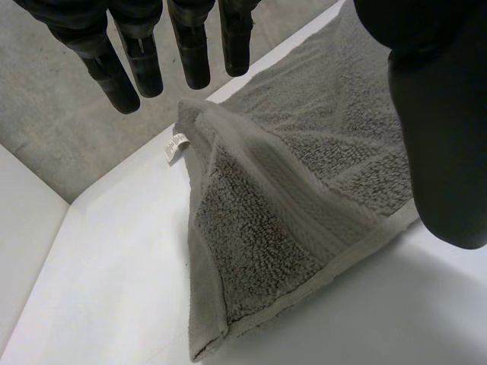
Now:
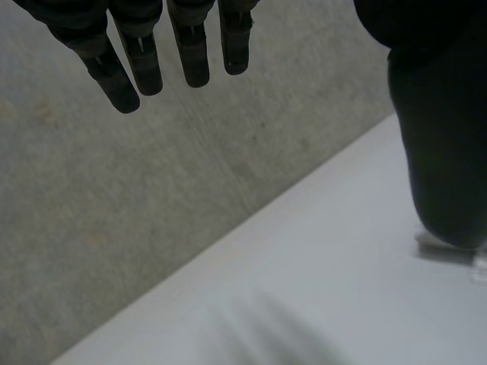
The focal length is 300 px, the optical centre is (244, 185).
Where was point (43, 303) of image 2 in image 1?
[79, 129]
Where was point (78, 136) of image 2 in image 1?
out of view
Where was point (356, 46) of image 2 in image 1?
out of view
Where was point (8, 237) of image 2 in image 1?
[30, 59]
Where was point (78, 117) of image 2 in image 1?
out of view
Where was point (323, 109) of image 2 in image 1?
out of view
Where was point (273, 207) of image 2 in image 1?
[297, 36]
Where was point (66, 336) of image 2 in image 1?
[105, 159]
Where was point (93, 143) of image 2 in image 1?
out of view
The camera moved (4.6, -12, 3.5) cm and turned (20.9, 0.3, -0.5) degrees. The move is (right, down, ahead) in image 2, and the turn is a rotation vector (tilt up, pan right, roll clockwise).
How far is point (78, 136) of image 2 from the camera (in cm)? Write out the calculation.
Match in image 1: out of view, so can't triangulate
Depth by eye ≈ 58.0 cm
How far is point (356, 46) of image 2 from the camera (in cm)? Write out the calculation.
Match in image 1: out of view, so can't triangulate
Depth by eye ≈ 81.6 cm
